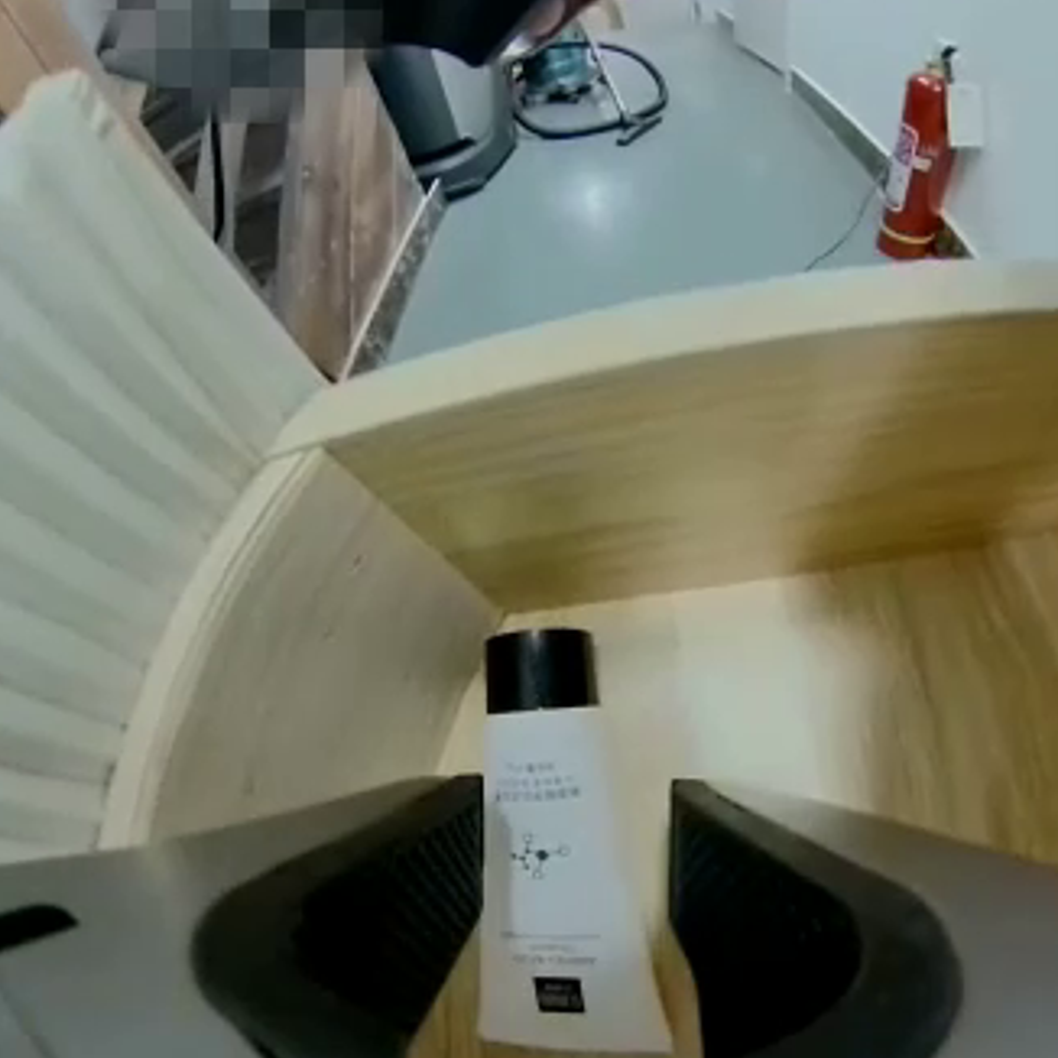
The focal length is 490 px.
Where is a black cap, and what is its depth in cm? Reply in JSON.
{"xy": [533, 670], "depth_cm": 10.8}
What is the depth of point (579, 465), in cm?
10.0
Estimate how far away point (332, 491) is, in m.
0.093
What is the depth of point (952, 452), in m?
0.099
